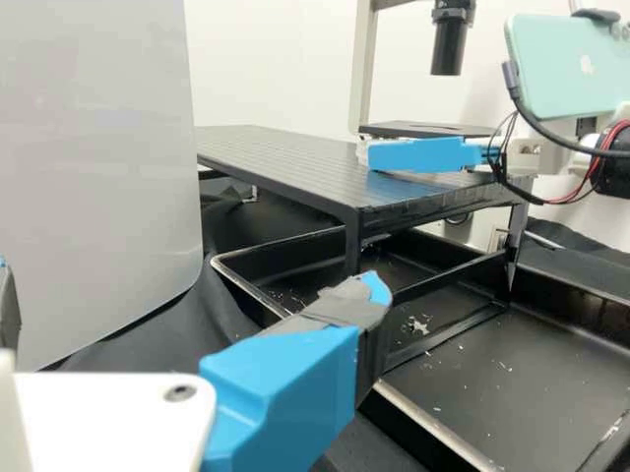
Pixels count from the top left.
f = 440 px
Out of pixel (386, 225) and pixel (272, 162), closest to the camera is pixel (386, 225).
From the camera's viewpoint, the closer of pixel (31, 336) and pixel (378, 71) is pixel (31, 336).
Ranking pixel (222, 184) and pixel (487, 283) by depth, the farther comes out as pixel (222, 184).
